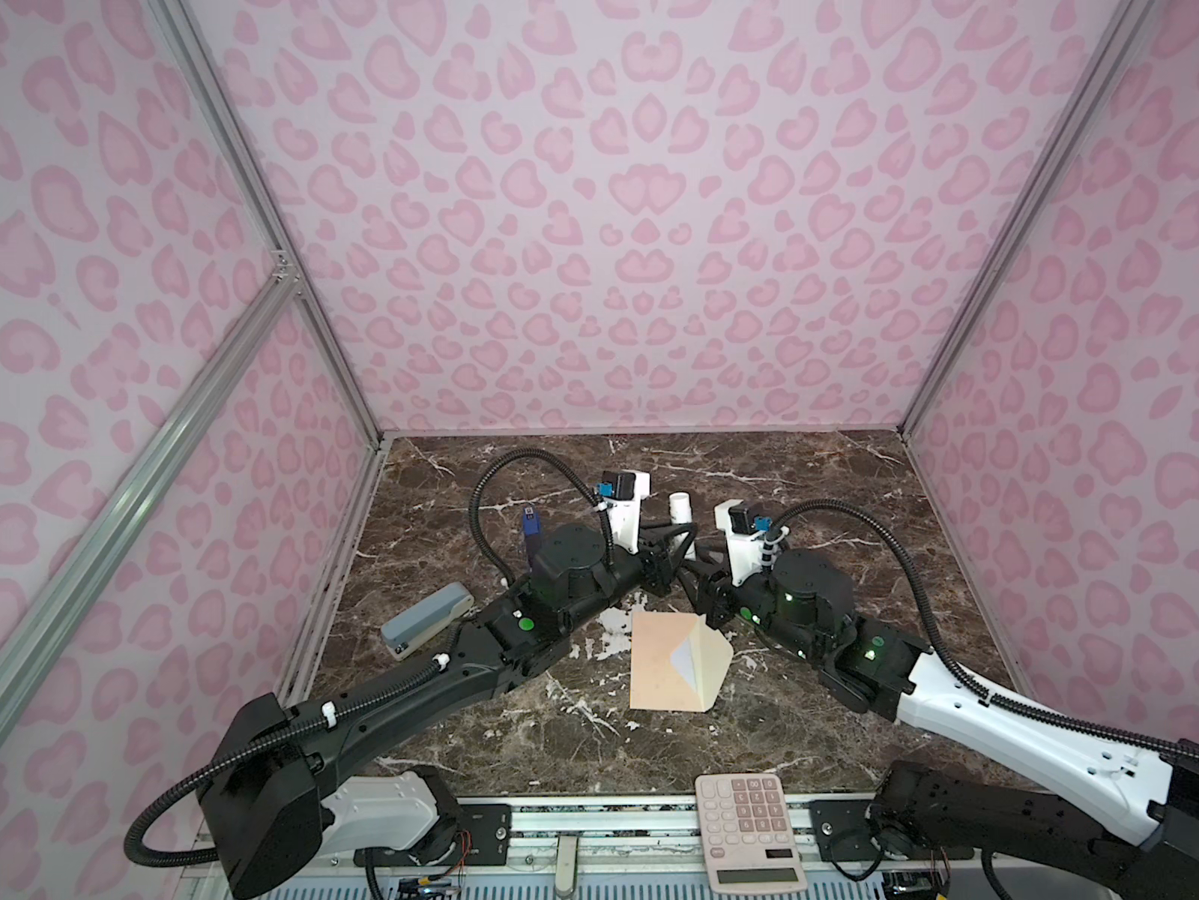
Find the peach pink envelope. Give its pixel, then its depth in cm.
(677, 664), 90.2 cm
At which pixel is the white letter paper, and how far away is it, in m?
(680, 657), 0.902 m
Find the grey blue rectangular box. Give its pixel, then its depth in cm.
(402, 634), 87.7 cm
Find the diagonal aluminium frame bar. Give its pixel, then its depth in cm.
(177, 442), 68.1 cm
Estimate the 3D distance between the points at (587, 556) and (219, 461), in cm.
61.6
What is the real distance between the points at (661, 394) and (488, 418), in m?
0.387
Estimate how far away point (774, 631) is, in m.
0.603
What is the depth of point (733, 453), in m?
1.197
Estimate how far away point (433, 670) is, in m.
0.497
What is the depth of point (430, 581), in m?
1.003
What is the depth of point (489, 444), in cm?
121.7
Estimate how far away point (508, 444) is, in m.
1.218
